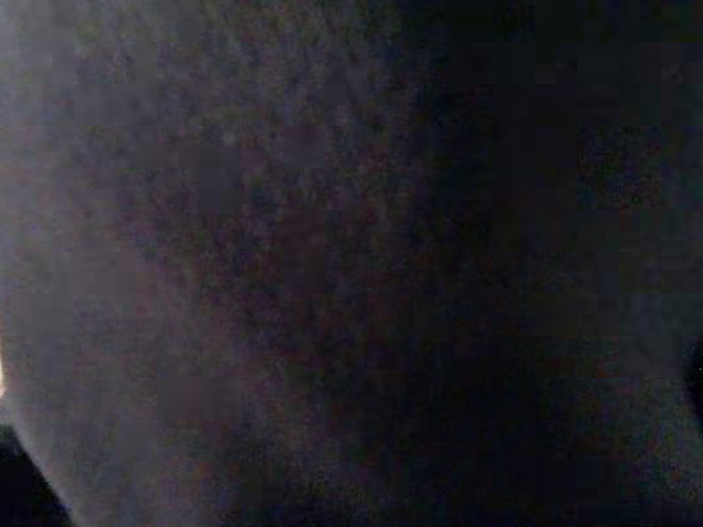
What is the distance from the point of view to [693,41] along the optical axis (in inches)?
2.62

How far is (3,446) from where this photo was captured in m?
0.058

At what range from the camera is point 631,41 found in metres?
0.067

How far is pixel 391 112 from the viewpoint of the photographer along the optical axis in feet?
0.219

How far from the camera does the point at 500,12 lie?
67 mm

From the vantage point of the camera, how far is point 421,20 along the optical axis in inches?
2.57

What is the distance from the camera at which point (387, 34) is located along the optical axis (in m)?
0.065

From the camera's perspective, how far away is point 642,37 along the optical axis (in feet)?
0.221

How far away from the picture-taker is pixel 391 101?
2.62 inches
